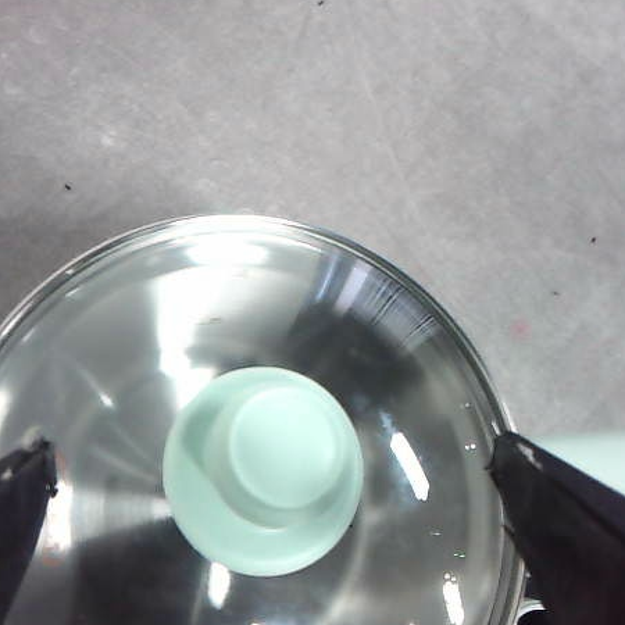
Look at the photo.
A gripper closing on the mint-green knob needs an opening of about 0.05 metres.
